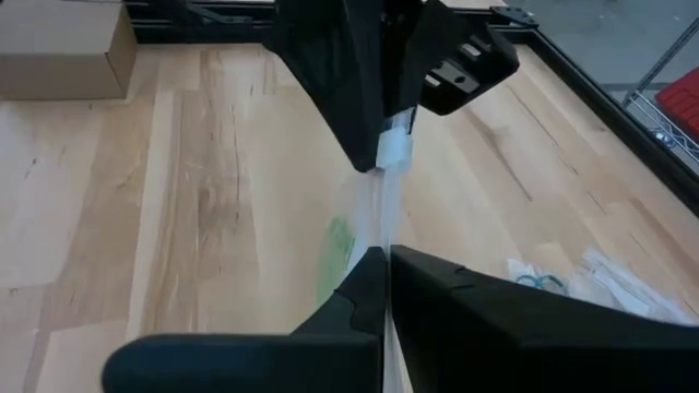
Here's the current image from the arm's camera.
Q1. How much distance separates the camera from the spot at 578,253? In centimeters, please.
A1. 31.9 cm

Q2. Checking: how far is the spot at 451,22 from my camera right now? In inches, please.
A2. 6.0 in

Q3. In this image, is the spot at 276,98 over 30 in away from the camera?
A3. no

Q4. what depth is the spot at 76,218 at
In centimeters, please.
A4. 27.4 cm

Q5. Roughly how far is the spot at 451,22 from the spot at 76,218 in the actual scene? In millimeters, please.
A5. 300 mm

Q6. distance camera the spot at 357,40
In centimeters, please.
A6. 12.6 cm

